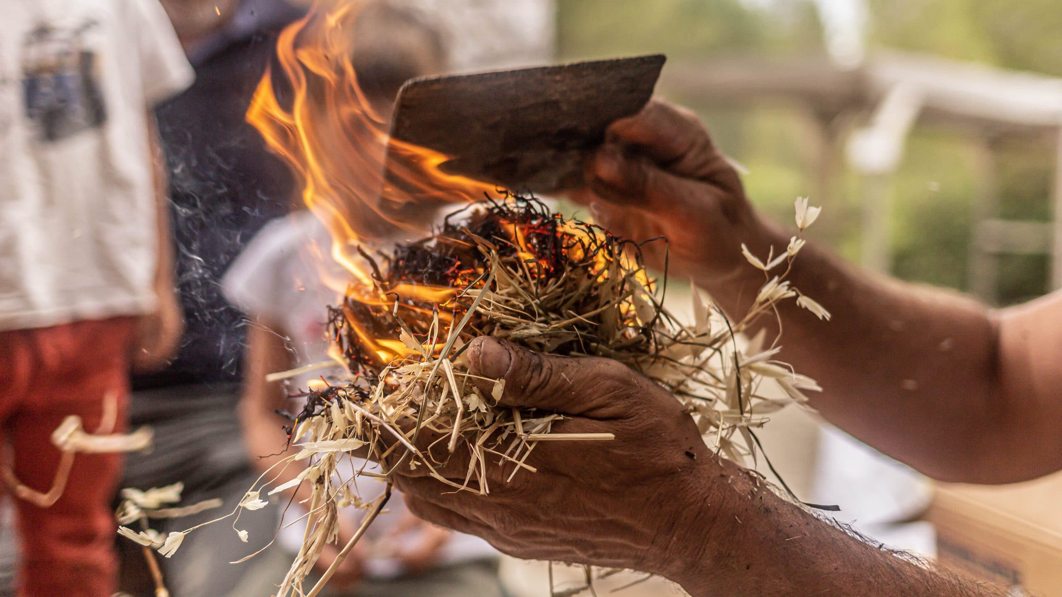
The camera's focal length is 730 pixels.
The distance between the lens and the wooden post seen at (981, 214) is 3559 millimetres.
